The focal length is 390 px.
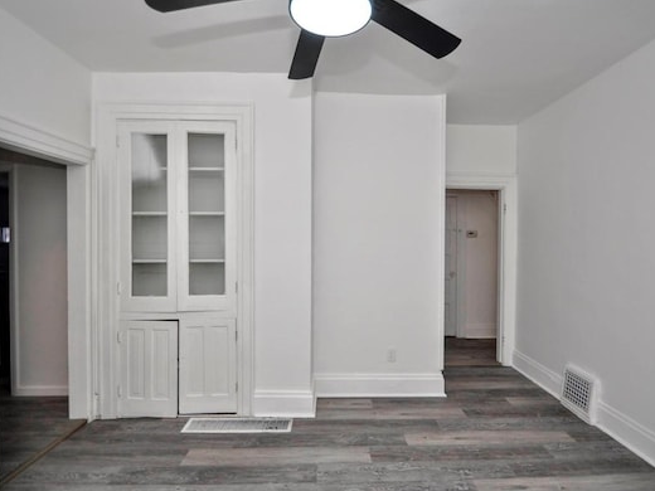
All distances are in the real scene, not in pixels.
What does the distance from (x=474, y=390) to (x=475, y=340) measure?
2.04m

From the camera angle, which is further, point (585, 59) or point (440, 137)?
point (440, 137)

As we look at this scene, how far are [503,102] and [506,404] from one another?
267 cm

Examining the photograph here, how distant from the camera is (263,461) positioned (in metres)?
2.48

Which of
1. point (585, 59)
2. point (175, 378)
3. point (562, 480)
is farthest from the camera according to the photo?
point (175, 378)

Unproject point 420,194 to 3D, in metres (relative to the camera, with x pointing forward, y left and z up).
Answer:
(3.48, -0.84, 0.46)

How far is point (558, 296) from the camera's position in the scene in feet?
11.1

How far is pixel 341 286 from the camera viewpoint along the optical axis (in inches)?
138

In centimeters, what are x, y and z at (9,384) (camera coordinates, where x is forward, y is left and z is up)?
(379, 294, -129)

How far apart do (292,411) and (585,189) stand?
9.55 feet

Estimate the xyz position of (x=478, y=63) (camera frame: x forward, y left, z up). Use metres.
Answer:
(2.75, -1.08, 1.30)

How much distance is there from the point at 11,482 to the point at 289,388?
1706 millimetres

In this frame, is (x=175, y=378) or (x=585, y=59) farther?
(x=175, y=378)

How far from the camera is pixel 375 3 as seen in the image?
4.84ft

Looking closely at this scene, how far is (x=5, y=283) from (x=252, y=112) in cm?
354

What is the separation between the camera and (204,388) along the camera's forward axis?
3.12 metres

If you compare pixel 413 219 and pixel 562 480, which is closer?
pixel 562 480

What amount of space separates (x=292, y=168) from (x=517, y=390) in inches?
112

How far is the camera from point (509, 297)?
419cm

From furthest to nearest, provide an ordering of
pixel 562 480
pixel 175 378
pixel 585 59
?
pixel 175 378, pixel 585 59, pixel 562 480

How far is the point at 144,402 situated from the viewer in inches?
123

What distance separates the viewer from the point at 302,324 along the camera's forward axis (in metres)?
3.10

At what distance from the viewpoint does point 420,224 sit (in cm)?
349
